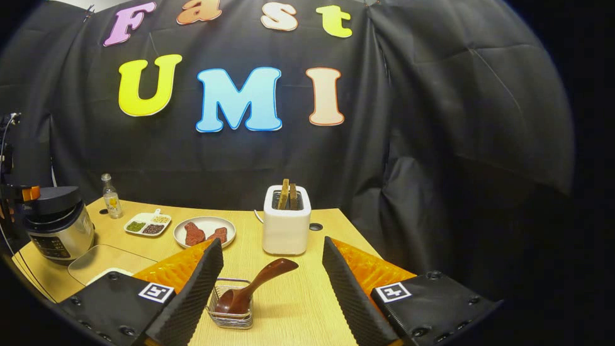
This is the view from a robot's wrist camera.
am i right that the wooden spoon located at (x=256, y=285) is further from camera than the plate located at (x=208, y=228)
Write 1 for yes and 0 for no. 0
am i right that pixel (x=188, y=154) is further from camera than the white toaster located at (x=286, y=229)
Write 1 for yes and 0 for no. 1
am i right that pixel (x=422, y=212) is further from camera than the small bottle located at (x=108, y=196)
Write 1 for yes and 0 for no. 1
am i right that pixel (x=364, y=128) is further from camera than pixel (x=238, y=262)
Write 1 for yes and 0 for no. 1
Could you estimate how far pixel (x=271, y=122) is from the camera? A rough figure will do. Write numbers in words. seventy-nine centimetres
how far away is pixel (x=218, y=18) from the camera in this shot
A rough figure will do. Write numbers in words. sixty centimetres
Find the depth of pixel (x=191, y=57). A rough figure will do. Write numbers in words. sixty-two centimetres
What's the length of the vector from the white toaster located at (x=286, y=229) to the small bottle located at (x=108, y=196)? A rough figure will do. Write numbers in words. sixty-six centimetres
